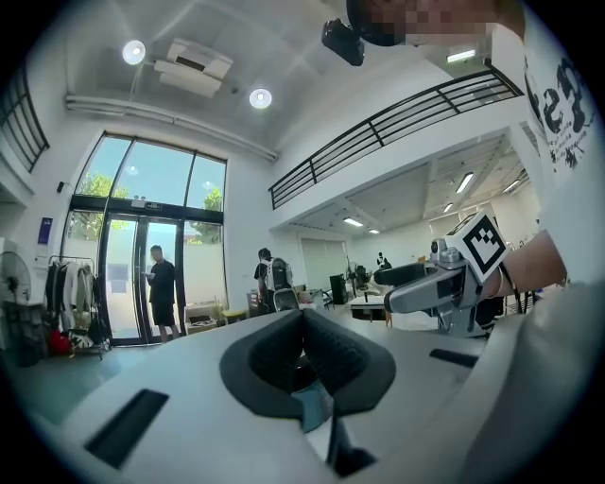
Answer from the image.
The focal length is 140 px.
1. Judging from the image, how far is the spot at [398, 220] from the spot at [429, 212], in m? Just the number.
1.66
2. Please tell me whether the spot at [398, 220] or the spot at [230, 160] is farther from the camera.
spot at [398, 220]
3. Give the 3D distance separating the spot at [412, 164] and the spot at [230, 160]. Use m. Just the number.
5.33
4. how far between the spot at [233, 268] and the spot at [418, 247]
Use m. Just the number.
9.28
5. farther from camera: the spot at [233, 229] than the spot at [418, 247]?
no
